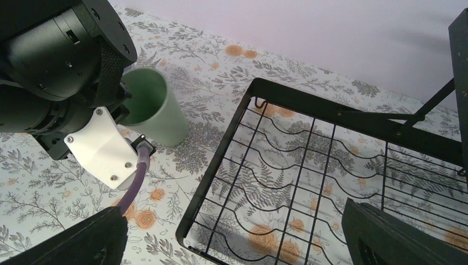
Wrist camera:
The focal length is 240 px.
Query: Would the mint-green tumbler be in the half of this photo touching the neighbouring image if the neighbour went on the left?
Result: Yes
Query: If an object at the centre and the mint-green tumbler were listed from left to right, would the mint-green tumbler be listed after or before the centre object?
Result: Before
